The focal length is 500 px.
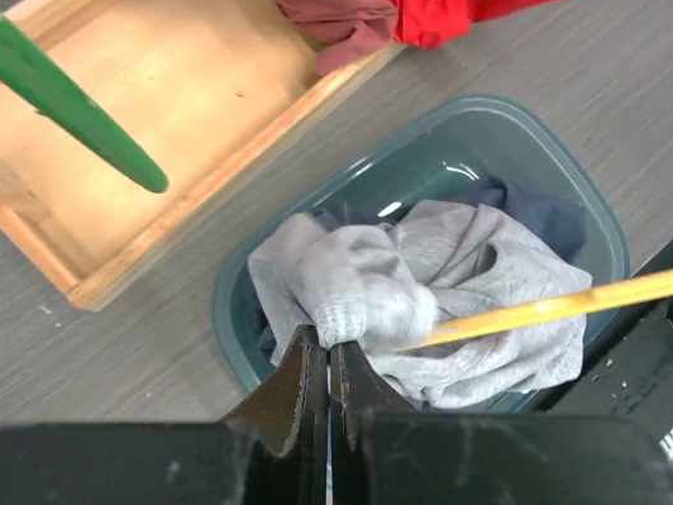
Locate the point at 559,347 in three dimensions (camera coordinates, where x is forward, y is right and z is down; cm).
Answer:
(39.8, 18.1, 7.7)

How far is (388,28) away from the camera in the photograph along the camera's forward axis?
1.549ft

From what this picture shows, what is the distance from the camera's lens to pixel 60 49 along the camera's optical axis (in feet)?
1.582

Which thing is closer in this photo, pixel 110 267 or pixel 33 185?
pixel 110 267

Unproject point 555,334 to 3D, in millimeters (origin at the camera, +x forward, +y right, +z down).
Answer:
(396, 177, 66)

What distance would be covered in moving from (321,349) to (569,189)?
426mm

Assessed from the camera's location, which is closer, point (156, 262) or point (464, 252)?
point (464, 252)

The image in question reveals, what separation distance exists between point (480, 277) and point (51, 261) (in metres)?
0.340

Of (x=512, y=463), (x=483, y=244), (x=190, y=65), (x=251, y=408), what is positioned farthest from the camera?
(x=190, y=65)

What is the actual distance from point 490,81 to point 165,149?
0.358 metres

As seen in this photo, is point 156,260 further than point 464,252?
Yes

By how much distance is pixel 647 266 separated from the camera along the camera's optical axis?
55.7 cm

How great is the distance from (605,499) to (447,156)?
50.0 centimetres

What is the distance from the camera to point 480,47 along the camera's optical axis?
0.568 metres

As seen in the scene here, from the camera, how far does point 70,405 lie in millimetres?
429

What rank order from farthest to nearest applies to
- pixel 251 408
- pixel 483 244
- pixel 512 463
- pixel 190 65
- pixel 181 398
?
pixel 190 65 > pixel 181 398 > pixel 483 244 > pixel 251 408 > pixel 512 463

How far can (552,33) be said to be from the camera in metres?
0.588

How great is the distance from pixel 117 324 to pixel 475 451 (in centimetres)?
46.8

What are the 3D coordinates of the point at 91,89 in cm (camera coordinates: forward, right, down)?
(48.0, -23.5, -15.6)

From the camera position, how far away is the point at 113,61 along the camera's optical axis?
1.604 ft

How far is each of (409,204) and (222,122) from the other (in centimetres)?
20.4

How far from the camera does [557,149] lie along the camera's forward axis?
0.467 m

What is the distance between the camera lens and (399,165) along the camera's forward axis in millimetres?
470
